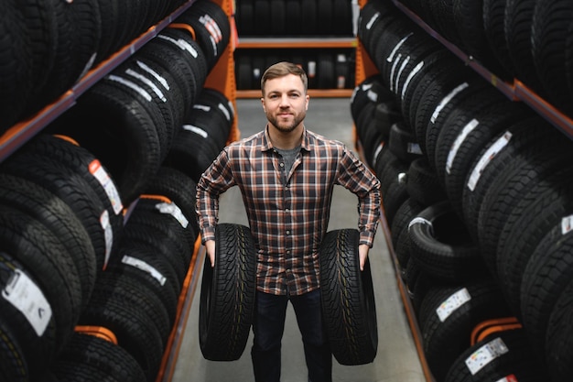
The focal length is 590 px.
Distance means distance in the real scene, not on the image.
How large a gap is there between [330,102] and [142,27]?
5.46 metres

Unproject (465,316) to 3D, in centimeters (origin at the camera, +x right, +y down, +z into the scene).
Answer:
(81, 57, 265)

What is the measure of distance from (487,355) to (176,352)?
5.87 feet

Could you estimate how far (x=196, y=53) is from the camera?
4016 mm

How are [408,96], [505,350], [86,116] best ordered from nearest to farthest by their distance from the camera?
[505,350] < [86,116] < [408,96]

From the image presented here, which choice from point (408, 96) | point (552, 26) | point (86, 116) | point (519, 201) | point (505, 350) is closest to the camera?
point (552, 26)

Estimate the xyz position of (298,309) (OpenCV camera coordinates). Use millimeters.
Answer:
(56, 534, 2652)

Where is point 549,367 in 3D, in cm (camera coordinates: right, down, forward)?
(74, 49, 164)

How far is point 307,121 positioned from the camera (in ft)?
24.2

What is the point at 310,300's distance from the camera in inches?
102

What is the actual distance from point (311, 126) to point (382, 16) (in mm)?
2285

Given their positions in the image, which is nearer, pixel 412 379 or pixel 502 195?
pixel 502 195

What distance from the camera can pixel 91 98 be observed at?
2.66m

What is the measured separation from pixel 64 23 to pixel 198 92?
2180 millimetres

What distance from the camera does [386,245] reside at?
179 inches

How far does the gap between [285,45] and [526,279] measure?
6.74 m

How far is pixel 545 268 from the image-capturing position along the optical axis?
1689 mm

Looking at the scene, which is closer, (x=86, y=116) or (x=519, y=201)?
(x=519, y=201)

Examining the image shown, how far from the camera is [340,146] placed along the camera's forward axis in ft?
8.10

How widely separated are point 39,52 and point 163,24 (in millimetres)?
2264

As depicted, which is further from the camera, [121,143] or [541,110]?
[121,143]

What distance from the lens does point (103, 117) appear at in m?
2.69

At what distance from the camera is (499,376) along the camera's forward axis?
7.30 ft
